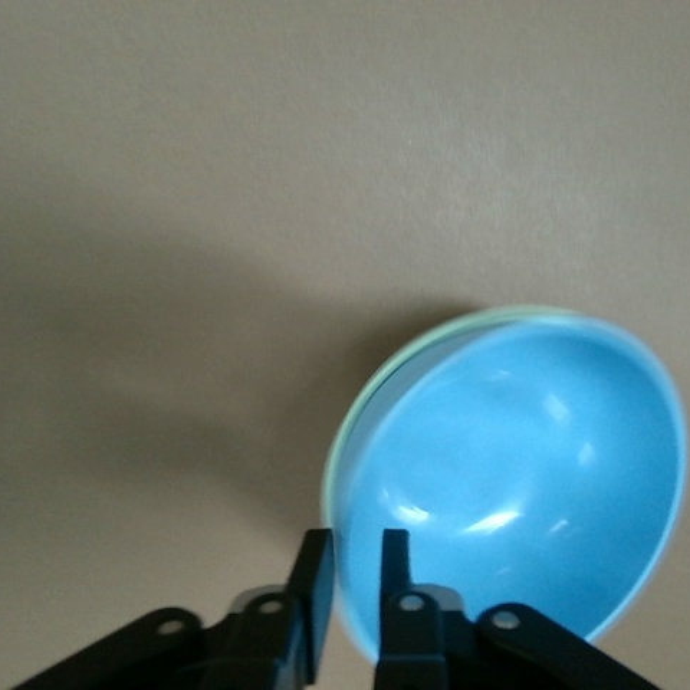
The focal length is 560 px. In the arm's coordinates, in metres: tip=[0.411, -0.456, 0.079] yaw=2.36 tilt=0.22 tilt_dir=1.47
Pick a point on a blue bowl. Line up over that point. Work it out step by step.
Blue bowl: pixel (518, 439)
Spot straight below the gripper: (356, 554)
Offset right in the picture ≈ 0.073 m
Offset up in the picture ≈ 0.005 m
Picture right, in the arm's axes = (cos(yaw), sin(yaw)) = (cos(2.36), sin(2.36)) = (-0.710, 0.704)
Picture up, in the arm's axes = (-sin(yaw), cos(yaw)) = (-0.704, -0.710)
Move = offset right · picture right + offset up · picture up = 0.073 · (-0.710, 0.704) + 0.005 · (-0.704, -0.710) = (-0.055, 0.048) m
Goal = tip + move = (0.411, -0.456) + (-0.055, 0.048) = (0.356, -0.408) m
Distance to move = √((-0.055)² + 0.048²) = 0.073 m
Lined up before the move (within 0.02 m)? 0.073 ≥ 0.02, so no
